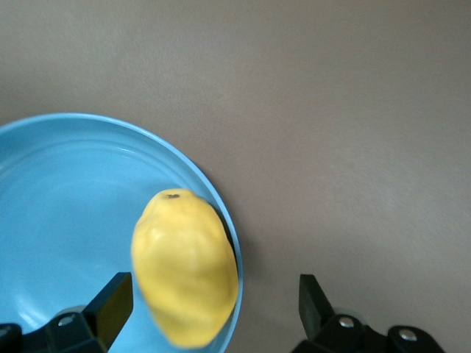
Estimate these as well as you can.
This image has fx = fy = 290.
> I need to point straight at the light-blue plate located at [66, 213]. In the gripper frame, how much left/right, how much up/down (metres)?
You'd move 0.103 m to the left and 0.033 m up.
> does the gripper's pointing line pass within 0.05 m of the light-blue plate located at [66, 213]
no
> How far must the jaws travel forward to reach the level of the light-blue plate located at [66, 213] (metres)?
0.029 m ahead.
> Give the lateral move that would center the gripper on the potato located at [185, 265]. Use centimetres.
Best guess: 1.5 cm to the left.
